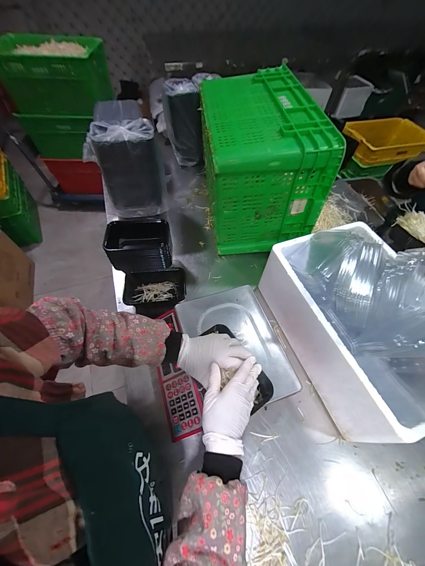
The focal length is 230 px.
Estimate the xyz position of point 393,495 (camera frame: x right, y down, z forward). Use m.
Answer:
(0.393, 0.461, 0.506)

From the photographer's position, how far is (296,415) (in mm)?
585

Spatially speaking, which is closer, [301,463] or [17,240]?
[301,463]

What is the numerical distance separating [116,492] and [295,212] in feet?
2.445

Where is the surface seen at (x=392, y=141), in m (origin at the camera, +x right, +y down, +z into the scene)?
(1.554, -1.229, 2.017)

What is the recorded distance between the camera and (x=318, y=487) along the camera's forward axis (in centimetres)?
50.9

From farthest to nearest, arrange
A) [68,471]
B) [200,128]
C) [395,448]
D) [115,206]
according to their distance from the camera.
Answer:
[200,128]
[115,206]
[395,448]
[68,471]

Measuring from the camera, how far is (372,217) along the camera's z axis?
1030mm

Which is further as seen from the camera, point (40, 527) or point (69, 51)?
point (69, 51)

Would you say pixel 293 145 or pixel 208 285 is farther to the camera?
pixel 208 285

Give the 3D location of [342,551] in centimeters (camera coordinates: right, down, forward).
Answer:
(25.6, 53.0, 45.9)

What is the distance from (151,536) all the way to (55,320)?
310mm

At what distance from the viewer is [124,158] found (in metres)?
0.717

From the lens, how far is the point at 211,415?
370 mm

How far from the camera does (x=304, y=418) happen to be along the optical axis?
583 millimetres

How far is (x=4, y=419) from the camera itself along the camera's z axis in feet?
0.713

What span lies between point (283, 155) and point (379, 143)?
7.002 feet

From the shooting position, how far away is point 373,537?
0.468 metres

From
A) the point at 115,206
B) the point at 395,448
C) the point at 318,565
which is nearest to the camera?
the point at 318,565

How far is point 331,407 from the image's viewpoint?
570 millimetres

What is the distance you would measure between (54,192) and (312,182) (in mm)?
2090

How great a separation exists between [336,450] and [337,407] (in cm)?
10.3

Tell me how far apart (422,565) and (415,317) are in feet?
1.577
